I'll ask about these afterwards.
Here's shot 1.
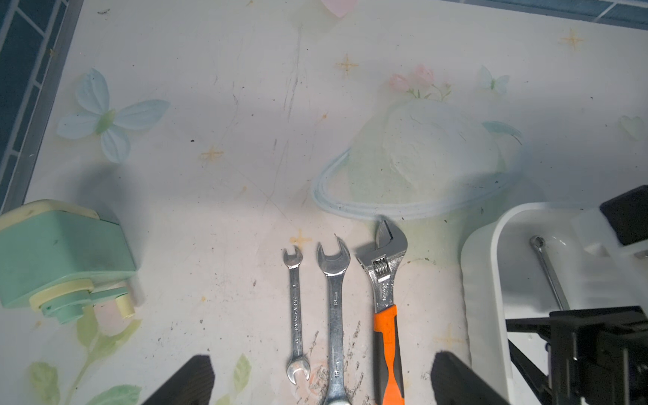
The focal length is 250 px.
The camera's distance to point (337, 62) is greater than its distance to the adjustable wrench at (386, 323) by 8.2 cm.
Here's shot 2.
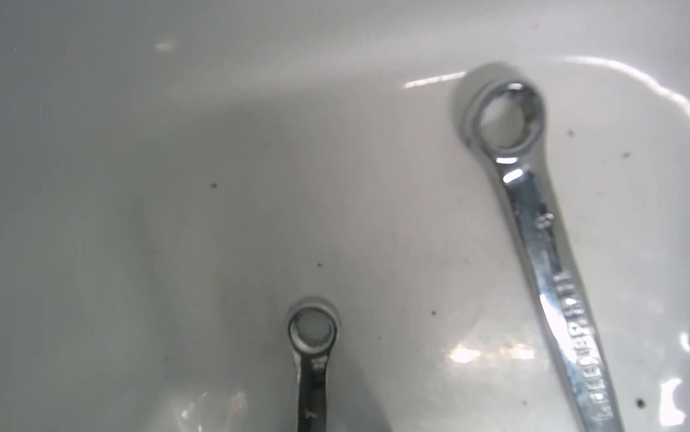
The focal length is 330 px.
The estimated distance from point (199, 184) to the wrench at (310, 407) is 5.5 cm.
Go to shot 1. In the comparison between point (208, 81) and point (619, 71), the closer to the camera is point (208, 81).
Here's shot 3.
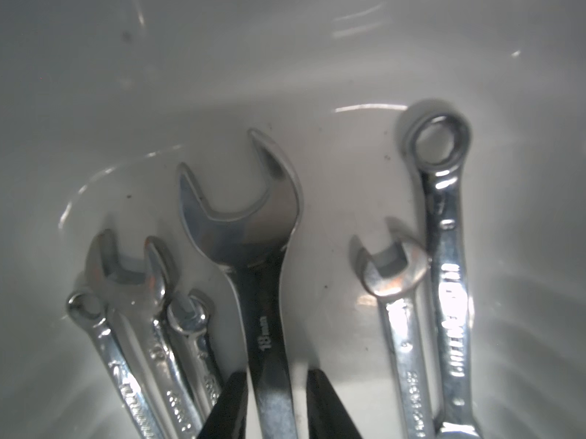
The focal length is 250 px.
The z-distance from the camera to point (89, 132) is 6.4 cm.
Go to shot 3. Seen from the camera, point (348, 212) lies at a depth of 7.2 cm.
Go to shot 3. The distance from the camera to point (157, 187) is 6.8 cm.
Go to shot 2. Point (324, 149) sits 7.0 cm from the camera.
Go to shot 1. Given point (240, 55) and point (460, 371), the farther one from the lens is point (240, 55).
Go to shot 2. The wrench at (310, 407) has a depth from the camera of 7.7 cm.
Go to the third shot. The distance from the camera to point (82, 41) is 5.9 cm.
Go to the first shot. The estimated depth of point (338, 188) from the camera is 29.0 cm.
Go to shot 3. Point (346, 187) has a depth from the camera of 7.1 cm.
